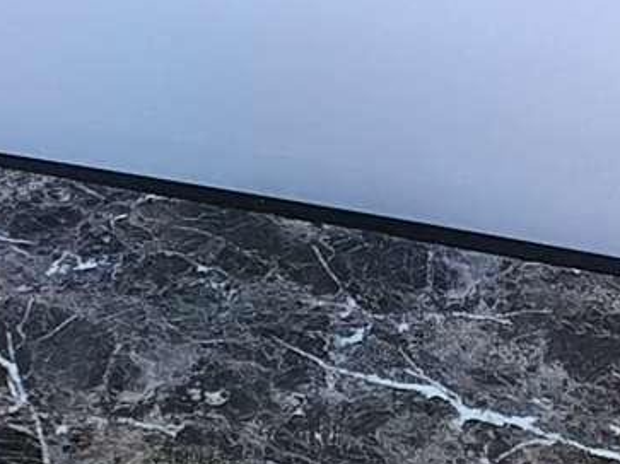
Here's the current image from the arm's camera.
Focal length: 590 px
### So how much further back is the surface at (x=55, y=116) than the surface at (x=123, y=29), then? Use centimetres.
~8.2 centimetres

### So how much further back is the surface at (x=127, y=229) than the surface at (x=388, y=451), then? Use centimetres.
~11.2 centimetres

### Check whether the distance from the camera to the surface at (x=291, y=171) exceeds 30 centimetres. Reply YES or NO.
YES

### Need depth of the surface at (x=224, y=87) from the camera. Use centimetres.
~44.2 centimetres

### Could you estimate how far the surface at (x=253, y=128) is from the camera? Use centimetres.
~46.7 centimetres

